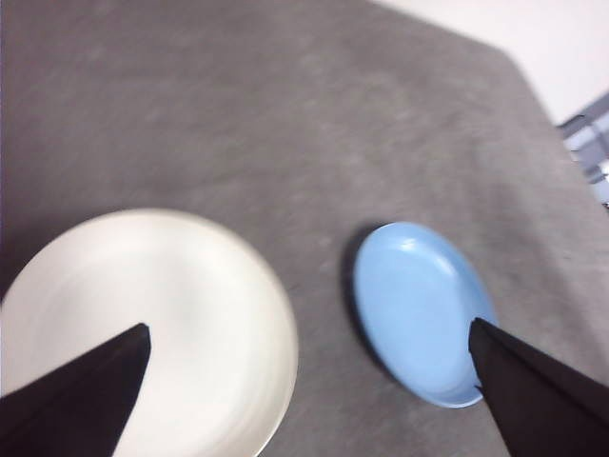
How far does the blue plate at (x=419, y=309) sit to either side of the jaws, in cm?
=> 11.7 cm right
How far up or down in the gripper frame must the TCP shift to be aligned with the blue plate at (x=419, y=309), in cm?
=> 17.9 cm down
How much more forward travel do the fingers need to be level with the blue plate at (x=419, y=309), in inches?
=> 12.2 in
